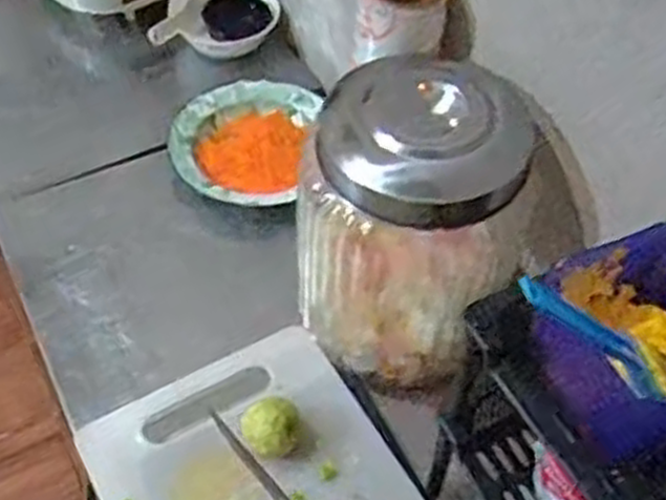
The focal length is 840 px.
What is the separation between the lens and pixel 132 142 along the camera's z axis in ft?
4.228

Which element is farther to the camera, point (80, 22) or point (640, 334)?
point (80, 22)

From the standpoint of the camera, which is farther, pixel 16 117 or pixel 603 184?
pixel 16 117

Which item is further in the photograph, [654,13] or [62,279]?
[62,279]

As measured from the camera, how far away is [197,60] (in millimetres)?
1172

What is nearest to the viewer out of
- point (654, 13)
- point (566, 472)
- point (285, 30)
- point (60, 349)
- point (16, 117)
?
point (654, 13)

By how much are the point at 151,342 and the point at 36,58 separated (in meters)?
0.616

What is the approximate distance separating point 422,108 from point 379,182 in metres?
0.074

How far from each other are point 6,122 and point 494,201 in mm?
897

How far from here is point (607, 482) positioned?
2.174ft

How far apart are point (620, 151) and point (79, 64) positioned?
2.915 ft

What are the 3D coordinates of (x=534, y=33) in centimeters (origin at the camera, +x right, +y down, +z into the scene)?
(17.2, -18.5, 71.5)

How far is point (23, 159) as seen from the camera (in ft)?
4.337

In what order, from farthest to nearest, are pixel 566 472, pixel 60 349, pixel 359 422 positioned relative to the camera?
pixel 60 349, pixel 359 422, pixel 566 472

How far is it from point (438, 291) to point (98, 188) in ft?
1.465

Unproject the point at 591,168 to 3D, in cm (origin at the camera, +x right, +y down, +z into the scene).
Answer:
(22.2, -7.0, 72.0)

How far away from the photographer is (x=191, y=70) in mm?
1177

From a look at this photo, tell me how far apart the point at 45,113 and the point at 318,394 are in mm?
730

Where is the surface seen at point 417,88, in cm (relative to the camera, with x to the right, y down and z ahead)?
(7.1, -13.4, 70.2)

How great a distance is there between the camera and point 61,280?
93.9cm

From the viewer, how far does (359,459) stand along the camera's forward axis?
78.8cm

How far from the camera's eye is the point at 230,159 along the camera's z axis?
104.5 centimetres

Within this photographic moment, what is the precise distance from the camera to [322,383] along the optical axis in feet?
2.740
